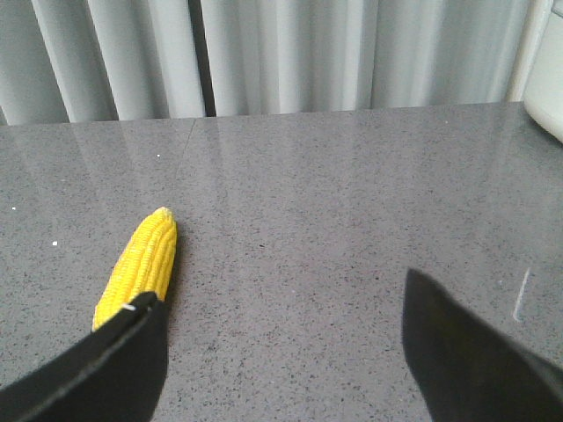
The Euclidean distance from the gripper fingertips to the corn is 29 cm.
